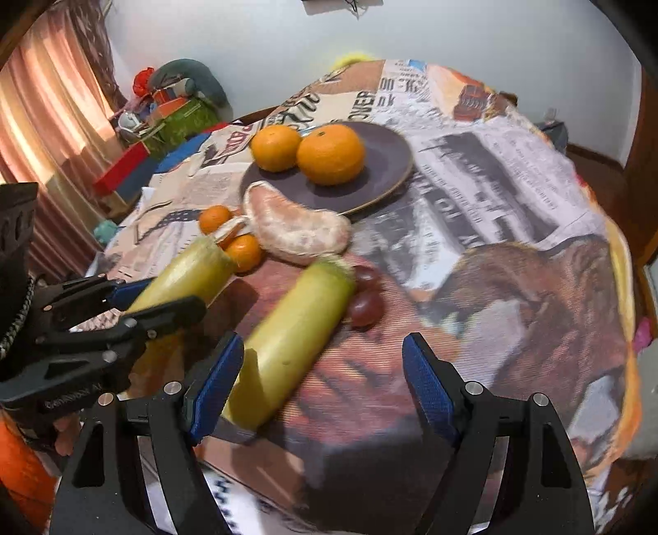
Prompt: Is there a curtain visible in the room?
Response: Yes, a curtain hangs on the left side of the room.

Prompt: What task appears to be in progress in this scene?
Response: Handling produce on a table with grippers

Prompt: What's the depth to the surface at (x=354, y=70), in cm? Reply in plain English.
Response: Looks like 48.5 centimeters.

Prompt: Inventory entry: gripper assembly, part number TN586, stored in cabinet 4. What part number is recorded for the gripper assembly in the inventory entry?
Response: TN586

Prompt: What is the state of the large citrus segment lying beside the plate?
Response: Peeled

